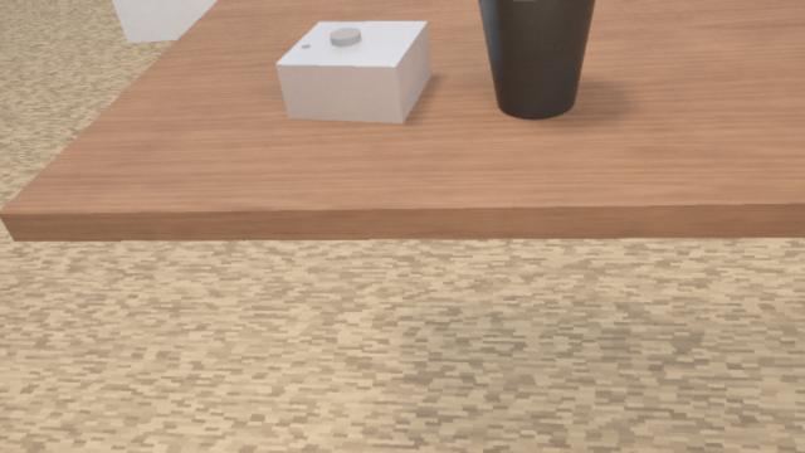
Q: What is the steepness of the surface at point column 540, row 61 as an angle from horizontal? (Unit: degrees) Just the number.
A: 82
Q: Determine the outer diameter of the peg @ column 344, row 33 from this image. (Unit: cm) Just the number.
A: 2.6
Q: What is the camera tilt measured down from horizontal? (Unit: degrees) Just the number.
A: 37
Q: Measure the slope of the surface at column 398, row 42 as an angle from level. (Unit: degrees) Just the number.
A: 0
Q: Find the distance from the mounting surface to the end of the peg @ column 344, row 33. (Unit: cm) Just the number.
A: 0.7
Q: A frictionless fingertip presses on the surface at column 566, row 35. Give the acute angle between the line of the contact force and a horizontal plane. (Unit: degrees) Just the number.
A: 8
